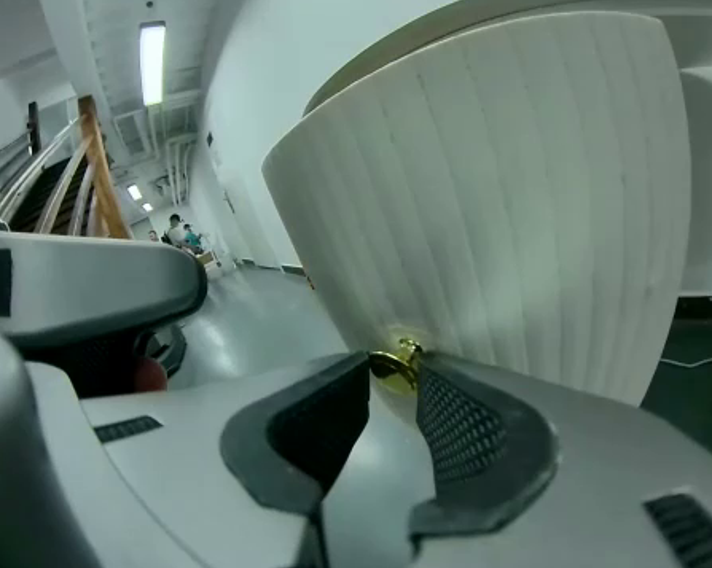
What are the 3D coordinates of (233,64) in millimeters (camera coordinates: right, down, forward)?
(-1089, -1682, 1392)

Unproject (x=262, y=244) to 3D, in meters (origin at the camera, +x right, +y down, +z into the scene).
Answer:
(-1.148, -0.455, 2.874)

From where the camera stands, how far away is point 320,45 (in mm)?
786

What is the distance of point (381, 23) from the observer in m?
0.55

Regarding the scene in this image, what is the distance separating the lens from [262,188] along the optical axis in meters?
2.04

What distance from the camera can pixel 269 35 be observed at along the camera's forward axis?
958 millimetres

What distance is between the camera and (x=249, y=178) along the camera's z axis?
2158 mm

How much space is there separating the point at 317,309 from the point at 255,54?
5.912 feet

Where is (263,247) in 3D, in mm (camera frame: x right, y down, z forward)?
(-1128, -418, 2883)

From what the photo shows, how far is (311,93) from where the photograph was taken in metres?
1.00

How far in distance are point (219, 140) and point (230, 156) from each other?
0.35 metres

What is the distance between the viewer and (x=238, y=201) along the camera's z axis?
2.75m

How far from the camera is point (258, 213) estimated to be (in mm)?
2411

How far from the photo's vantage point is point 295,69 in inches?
38.70
